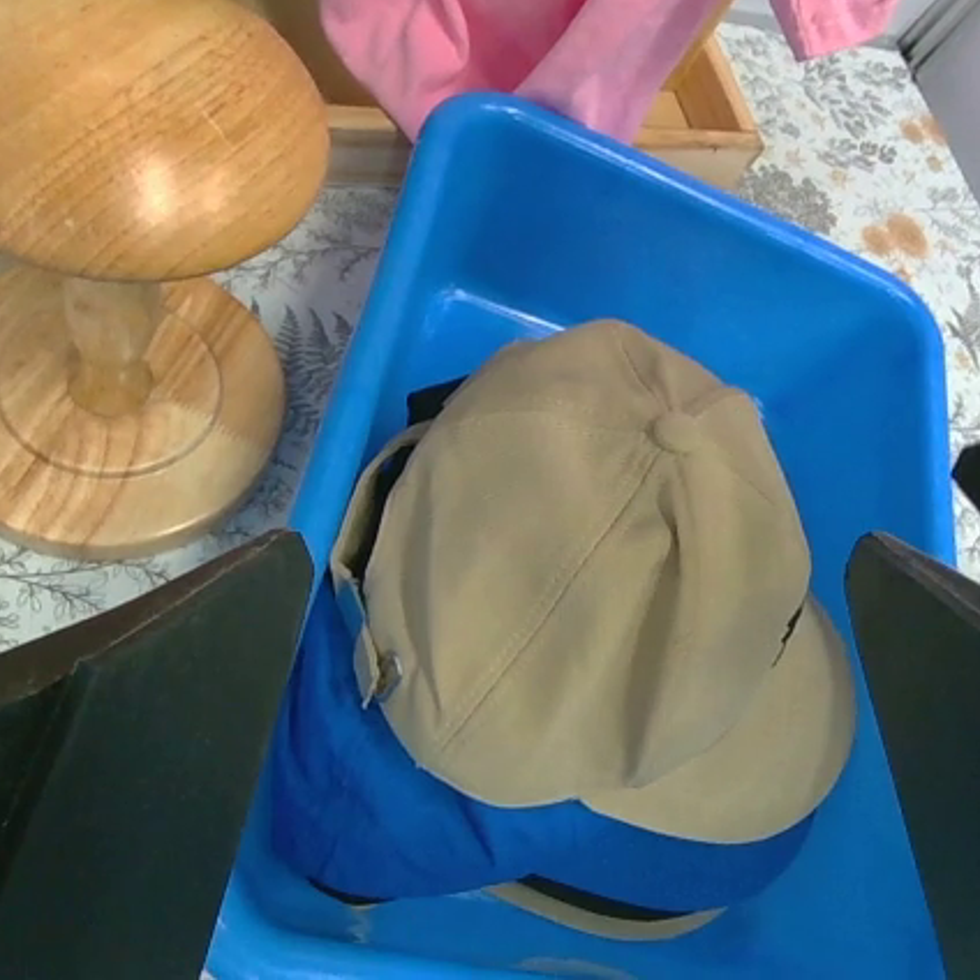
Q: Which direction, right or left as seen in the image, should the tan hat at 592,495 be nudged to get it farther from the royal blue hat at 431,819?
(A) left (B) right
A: B
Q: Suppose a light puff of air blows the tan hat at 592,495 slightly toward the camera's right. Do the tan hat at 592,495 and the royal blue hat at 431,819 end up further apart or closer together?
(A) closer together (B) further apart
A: B
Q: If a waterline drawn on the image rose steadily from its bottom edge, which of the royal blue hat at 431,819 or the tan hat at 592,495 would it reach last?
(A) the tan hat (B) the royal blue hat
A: A
